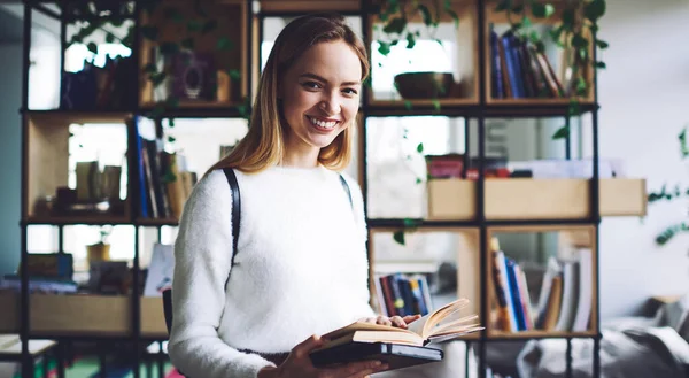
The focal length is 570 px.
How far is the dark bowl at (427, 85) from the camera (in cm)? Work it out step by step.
Edge pixels: (394, 85), (455, 84)
True size ≈ 24.5 cm
Size in pixels = √((455 - 394)² + (85 - 84)²) = 61 px
Depth = focal length · true size / size in pixels = 570 · 24.5 / 61 = 228.9 cm
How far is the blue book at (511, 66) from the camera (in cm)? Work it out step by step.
Edge pixels: (506, 35), (514, 98)
True size ≈ 26.1 cm
Size in pixels = √((514 - 506)² + (98 - 35)²) = 64 px
Depth = focal length · true size / size in pixels = 570 · 26.1 / 64 = 232.5 cm
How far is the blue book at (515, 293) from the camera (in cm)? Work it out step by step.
Edge pixels: (509, 258), (521, 330)
True size ≈ 29.5 cm
Size in pixels = √((521 - 509)² + (330 - 258)²) = 73 px
Depth = focal length · true size / size in pixels = 570 · 29.5 / 73 = 230.3 cm
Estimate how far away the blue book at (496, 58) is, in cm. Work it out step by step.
Edge pixels: (491, 26), (499, 98)
True size ≈ 29.4 cm
Size in pixels = √((499 - 491)² + (98 - 26)²) = 72 px
Depth = focal length · true size / size in pixels = 570 · 29.4 / 72 = 232.8 cm
